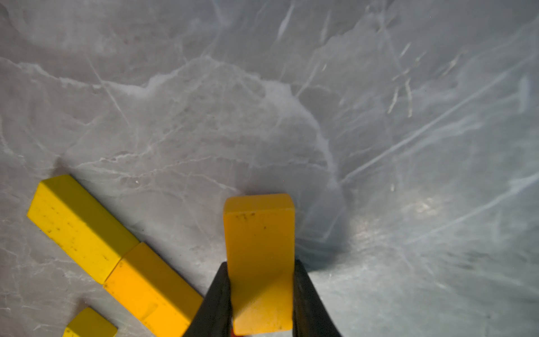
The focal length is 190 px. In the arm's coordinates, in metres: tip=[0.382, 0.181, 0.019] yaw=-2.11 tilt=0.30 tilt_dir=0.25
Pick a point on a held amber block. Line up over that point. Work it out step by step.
Held amber block: at (258, 234)
Spot straight below the gripper: (265, 272)
Gap right in the image ≈ 0.000 m
Gap up in the image ≈ 0.028 m
Image right, in the arm's axes = (cos(yaw), sin(yaw)) = (cos(-2.11), sin(-2.11)) = (-0.513, -0.858)
Image up, in the arm's axes = (-sin(yaw), cos(yaw)) = (0.858, -0.513)
Move = gap right × image right + gap up × image up = 0.000 × (-0.513, -0.858) + 0.028 × (0.858, -0.513) = (0.024, -0.014) m
New position = tip + move = (0.382, 0.181) + (0.024, -0.014) = (0.406, 0.167) m
Distance to move = √(0.024² + (-0.014)²) = 0.028 m
Already lined up (within 0.02 m)? 0.028 ≥ 0.02, so no
